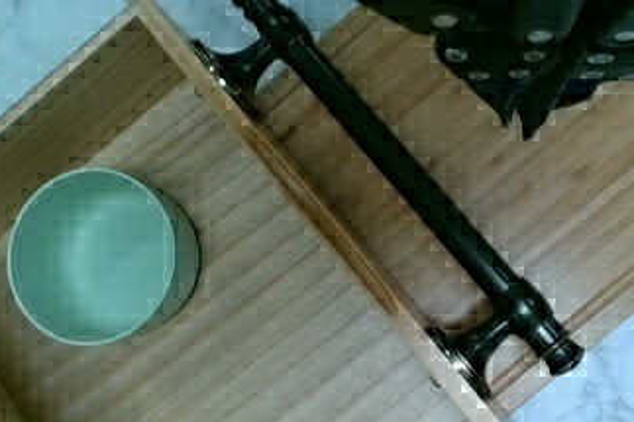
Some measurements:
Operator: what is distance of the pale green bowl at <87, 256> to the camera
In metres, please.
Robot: 0.437 m.
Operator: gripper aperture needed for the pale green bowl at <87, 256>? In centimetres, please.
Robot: 11.8 cm.
